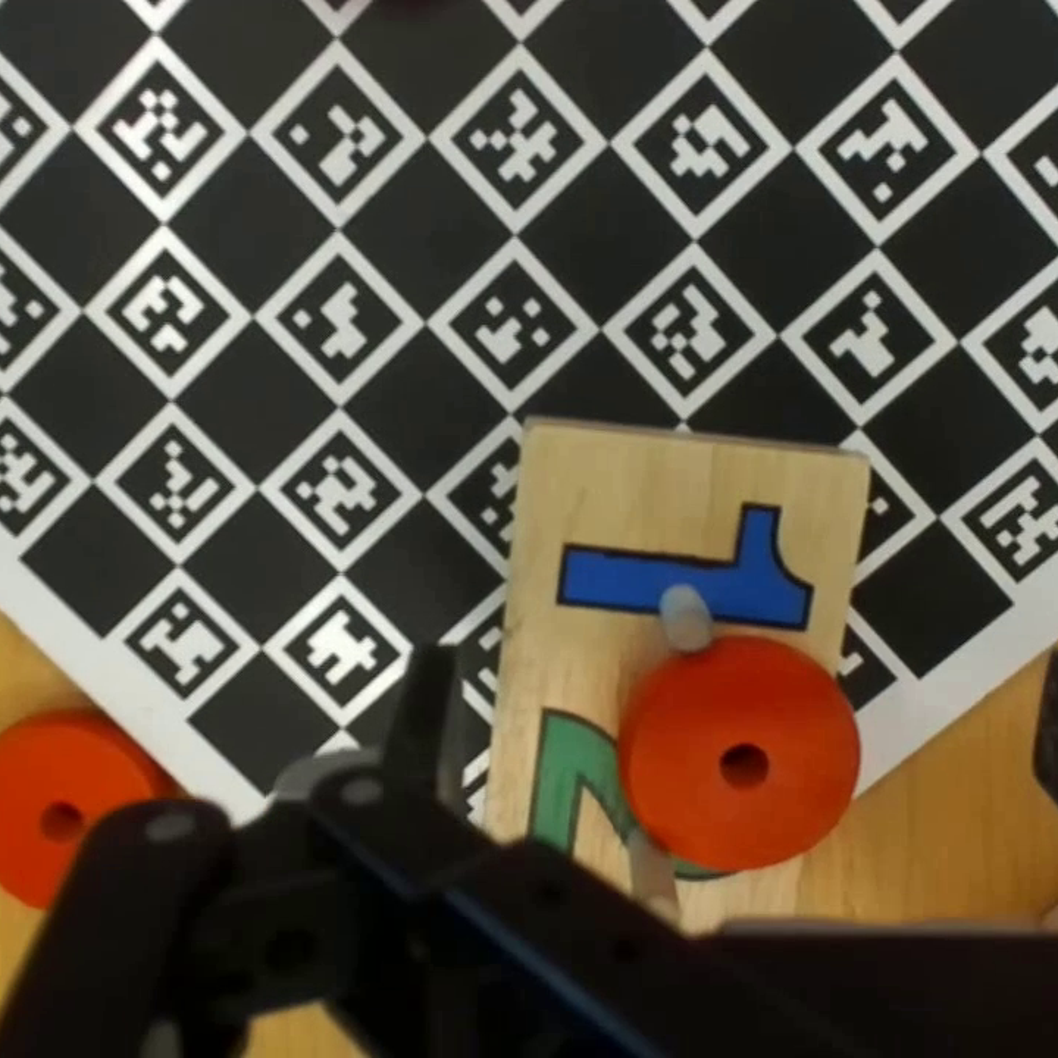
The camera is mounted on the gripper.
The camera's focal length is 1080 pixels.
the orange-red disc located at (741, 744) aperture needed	3.6 cm
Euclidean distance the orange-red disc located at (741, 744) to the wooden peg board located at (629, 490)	4.2 cm
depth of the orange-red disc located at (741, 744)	16.2 cm
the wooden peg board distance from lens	16.3 cm
